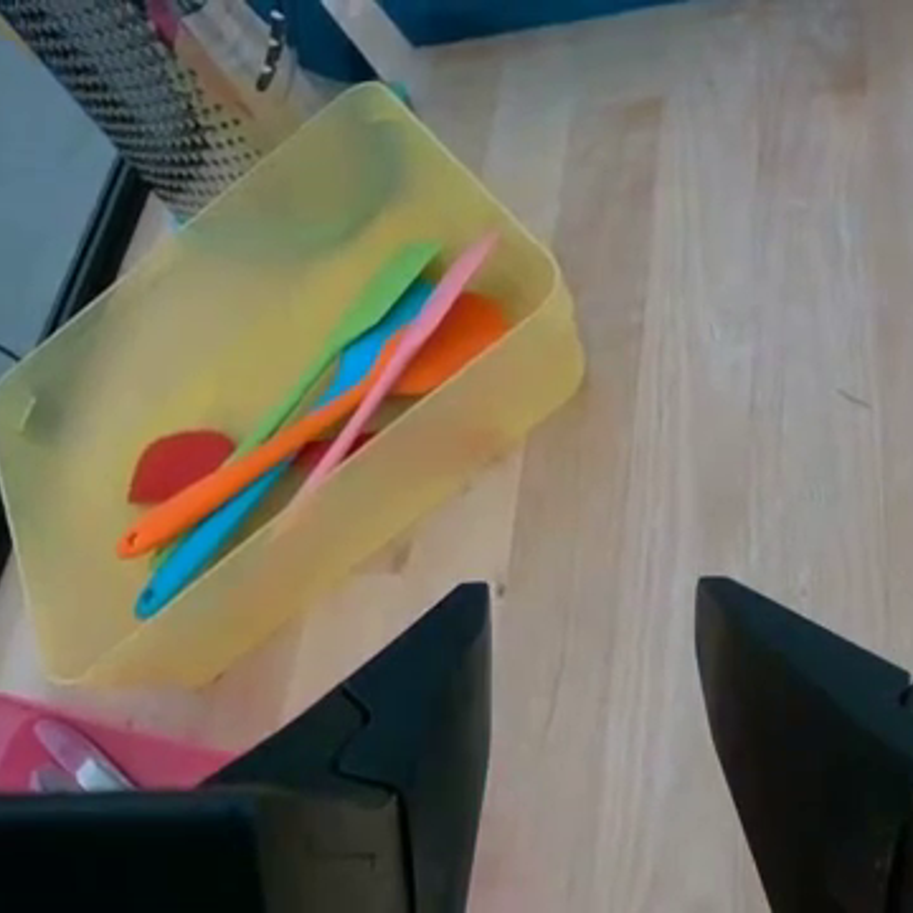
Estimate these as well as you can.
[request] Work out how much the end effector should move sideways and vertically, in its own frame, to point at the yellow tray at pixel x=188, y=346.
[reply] left 18.3 centimetres, down 3.4 centimetres
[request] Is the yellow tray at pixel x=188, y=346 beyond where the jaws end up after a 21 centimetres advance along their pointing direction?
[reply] yep
